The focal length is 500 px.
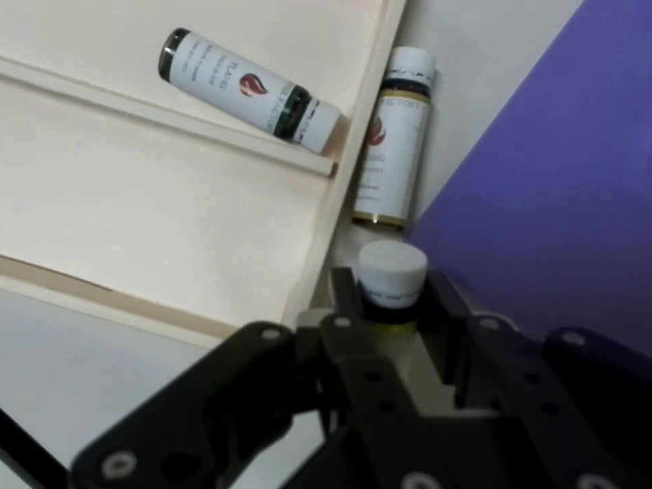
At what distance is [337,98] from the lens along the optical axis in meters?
0.227

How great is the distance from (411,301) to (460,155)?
0.105m

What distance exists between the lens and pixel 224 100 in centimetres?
21.1

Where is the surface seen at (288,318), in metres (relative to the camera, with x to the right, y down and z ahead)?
(-0.017, 0.033, 0.223)

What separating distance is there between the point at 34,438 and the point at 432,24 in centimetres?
27.5

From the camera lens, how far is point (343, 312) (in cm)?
14.0

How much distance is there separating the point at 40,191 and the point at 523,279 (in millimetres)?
232

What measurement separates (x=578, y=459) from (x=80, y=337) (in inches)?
8.76

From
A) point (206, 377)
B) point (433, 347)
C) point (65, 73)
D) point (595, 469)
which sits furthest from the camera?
point (65, 73)

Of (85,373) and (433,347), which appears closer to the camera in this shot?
(433,347)

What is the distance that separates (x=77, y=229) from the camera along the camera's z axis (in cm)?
22.8

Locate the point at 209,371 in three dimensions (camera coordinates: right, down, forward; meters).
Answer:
(-0.025, 0.027, 0.104)

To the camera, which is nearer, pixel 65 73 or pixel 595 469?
pixel 595 469

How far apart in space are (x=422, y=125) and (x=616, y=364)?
13.4 centimetres

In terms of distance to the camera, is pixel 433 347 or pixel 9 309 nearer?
pixel 433 347

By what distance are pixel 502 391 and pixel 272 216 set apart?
6.05 inches

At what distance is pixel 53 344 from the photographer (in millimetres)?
234

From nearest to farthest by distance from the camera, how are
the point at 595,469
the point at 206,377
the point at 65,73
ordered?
1. the point at 595,469
2. the point at 206,377
3. the point at 65,73

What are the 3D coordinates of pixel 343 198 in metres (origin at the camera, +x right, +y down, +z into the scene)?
(0.007, -0.020, 0.213)

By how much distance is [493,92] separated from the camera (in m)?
0.238

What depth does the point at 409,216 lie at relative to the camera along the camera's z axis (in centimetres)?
23.9

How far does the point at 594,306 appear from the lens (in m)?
0.245

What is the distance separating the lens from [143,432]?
0.283 feet
